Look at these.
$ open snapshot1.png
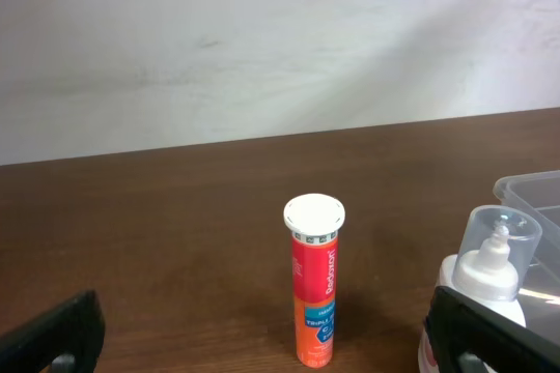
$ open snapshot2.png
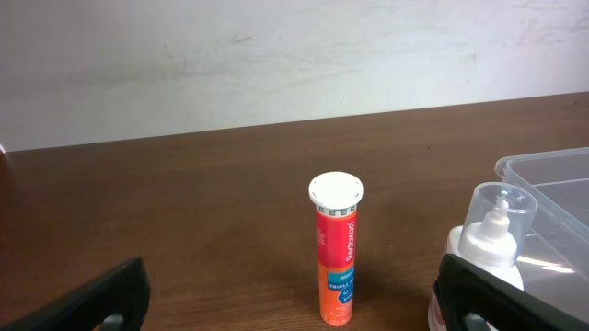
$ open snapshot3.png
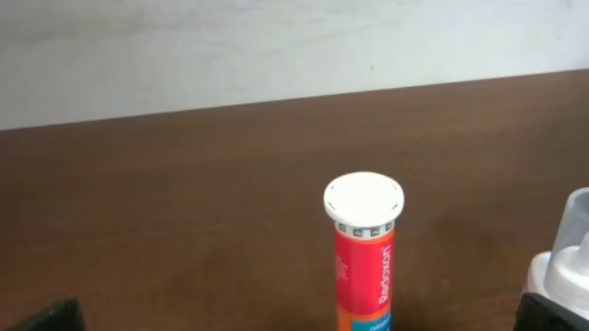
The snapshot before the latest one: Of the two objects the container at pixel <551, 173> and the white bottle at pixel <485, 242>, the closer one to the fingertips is the white bottle.
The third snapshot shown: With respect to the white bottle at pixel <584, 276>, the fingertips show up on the left side of the frame.
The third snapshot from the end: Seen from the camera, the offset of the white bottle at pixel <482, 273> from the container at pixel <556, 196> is 4.4 inches to the left, 1.6 inches down and 3.2 inches back.
